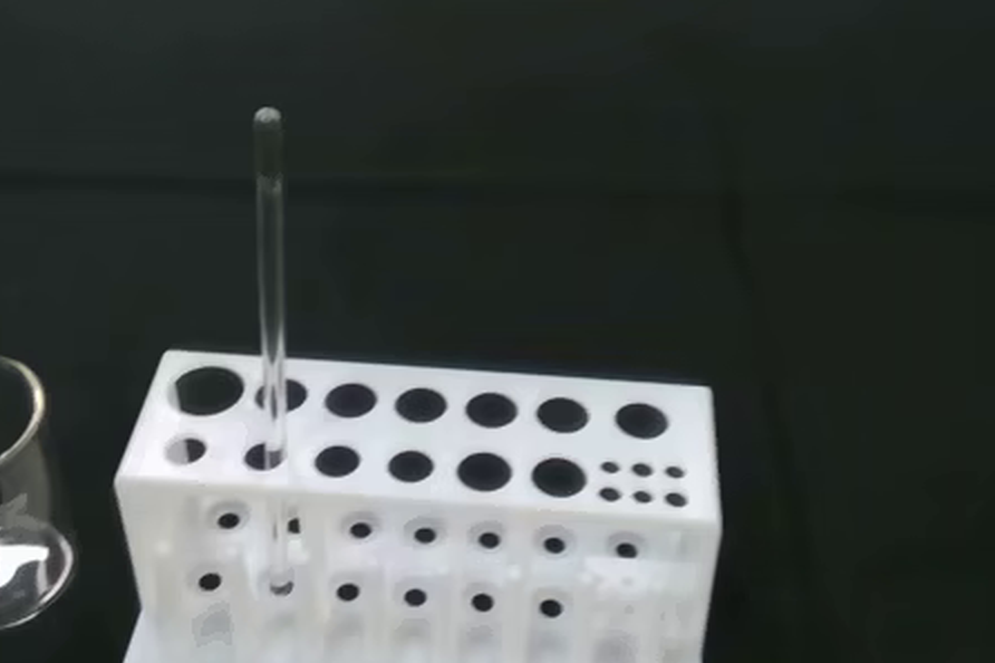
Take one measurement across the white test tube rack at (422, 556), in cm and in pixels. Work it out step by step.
Actual span ≈ 22.9 cm
Edge pixels: (119, 511), (714, 561)
Apparent span = sqrt((714 - 119)^2 + (561 - 511)^2) = 597 px
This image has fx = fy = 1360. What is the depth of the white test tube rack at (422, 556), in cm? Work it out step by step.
Distance = focal length * actual span / apparent span = 1360 * 22.9 / 597 = 52.2 cm
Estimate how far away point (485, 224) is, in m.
0.776
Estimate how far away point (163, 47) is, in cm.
92.0
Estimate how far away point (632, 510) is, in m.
0.506
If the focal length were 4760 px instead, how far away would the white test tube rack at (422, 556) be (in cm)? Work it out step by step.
Distance = focal length * actual span / apparent span = 4760 * 22.9 / 597 = 182.6 cm
